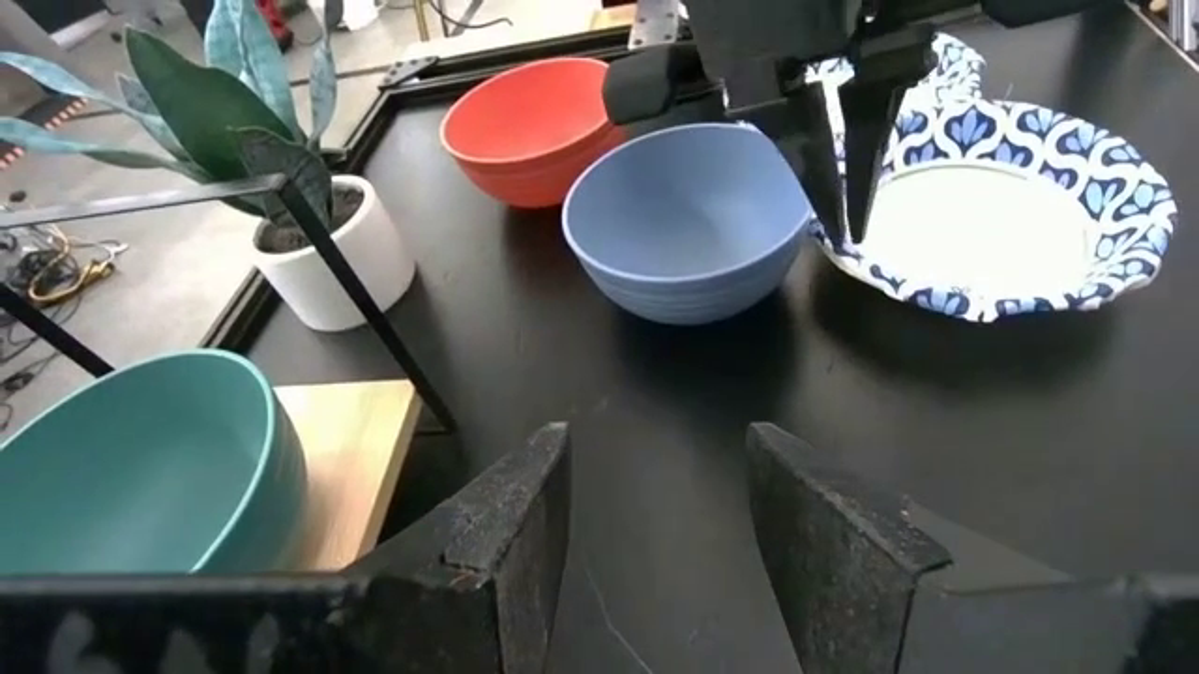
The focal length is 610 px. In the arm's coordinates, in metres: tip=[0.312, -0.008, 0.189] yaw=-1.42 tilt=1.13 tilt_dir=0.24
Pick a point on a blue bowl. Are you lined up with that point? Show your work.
Blue bowl: at (684, 221)
Spot straight below the gripper: below the image
Error right in the image ≈ 0.016 m
Error up in the image ≈ 0.289 m
Image right, in the arm's axes = (cos(yaw), sin(yaw)) = (cos(-1.42), sin(-1.42)) = (0.150, -0.989)
Image up, in the arm's axes = (-sin(yaw), cos(yaw)) = (0.989, 0.150)
Move = error right × image right + error up × image up = 0.016 × (0.150, -0.989) + 0.289 × (0.989, 0.150) = (0.288, 0.028) m
Goal = tip + move = (0.312, -0.008) + (0.288, 0.028) = (0.600, 0.020) m
Length of the move = √(0.288² + 0.028²) = 0.289 m
Lined up (within 0.02 m)? 0.289 ≥ 0.02, so no
